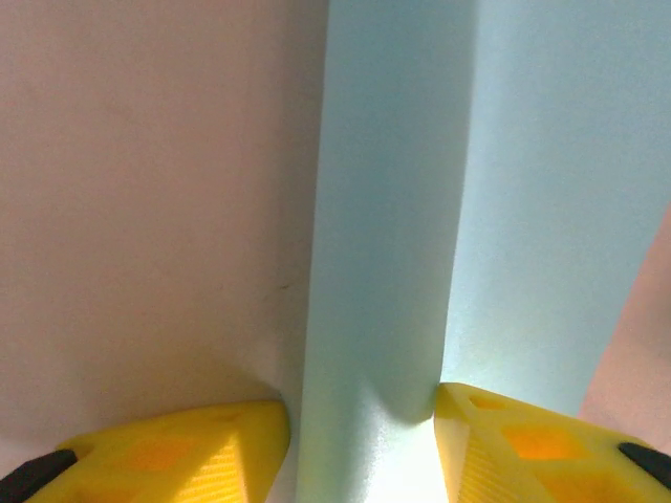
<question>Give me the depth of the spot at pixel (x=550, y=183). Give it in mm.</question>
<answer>80 millimetres</answer>
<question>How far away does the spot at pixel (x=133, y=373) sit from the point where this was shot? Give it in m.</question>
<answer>0.072 metres</answer>
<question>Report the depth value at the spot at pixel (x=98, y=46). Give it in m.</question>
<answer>0.051 metres</answer>
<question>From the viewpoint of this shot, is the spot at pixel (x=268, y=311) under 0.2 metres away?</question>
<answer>yes</answer>
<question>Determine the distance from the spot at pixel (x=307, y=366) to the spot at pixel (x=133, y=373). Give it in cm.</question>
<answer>3.1 centimetres</answer>
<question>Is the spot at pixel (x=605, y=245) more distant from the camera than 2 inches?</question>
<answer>yes</answer>
